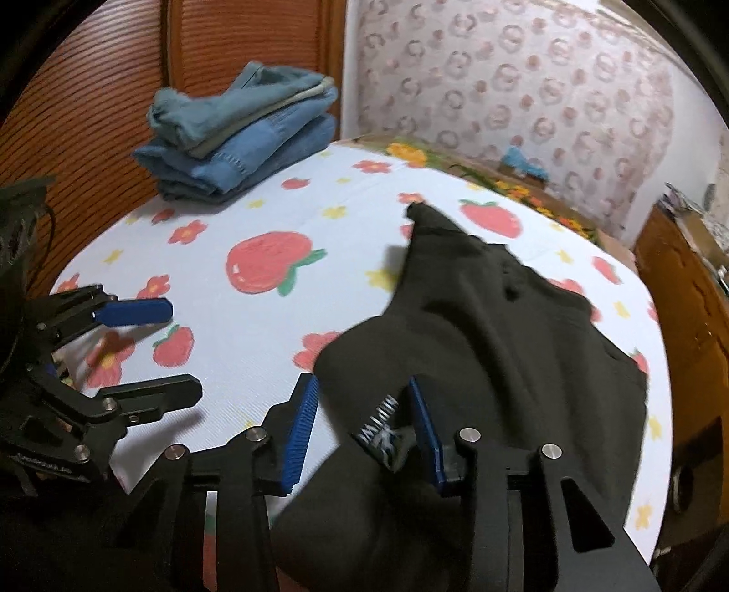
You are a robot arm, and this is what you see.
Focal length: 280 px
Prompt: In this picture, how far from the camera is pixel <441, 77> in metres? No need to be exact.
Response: 1.42 m.

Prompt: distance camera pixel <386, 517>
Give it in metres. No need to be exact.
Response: 0.12 m.

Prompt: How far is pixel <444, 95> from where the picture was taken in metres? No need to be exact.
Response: 1.51 m.

